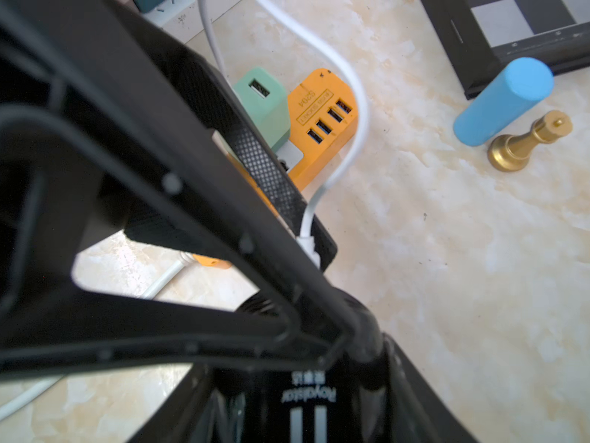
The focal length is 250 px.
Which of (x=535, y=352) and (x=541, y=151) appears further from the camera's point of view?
(x=541, y=151)

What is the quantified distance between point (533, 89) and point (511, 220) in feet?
0.29

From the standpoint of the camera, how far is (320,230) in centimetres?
8.9

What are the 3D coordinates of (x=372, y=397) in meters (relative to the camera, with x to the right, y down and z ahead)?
(0.020, 0.043, 0.066)

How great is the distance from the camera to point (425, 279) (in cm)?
18.3

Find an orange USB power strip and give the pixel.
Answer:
(322,111)

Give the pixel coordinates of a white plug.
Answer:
[309,245]

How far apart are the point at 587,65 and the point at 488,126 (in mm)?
141

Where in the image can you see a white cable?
[364,114]

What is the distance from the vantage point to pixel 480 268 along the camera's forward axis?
0.601ft

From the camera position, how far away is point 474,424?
0.16 metres

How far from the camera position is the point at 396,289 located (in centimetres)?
18.2

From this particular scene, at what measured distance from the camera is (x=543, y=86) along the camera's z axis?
5.81 inches

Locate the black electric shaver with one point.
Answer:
(310, 399)

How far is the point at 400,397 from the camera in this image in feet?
0.21

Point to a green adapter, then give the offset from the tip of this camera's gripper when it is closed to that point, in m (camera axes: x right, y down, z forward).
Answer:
(264,99), offset (-0.017, -0.102, 0.021)

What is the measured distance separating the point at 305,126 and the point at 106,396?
0.729 feet

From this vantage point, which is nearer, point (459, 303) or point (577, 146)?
point (459, 303)

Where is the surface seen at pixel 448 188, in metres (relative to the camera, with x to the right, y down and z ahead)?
(0.124, -0.026, 0.197)

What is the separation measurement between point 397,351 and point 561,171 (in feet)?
0.77

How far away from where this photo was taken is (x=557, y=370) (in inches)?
6.62

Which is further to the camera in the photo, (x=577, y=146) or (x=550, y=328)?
(x=577, y=146)
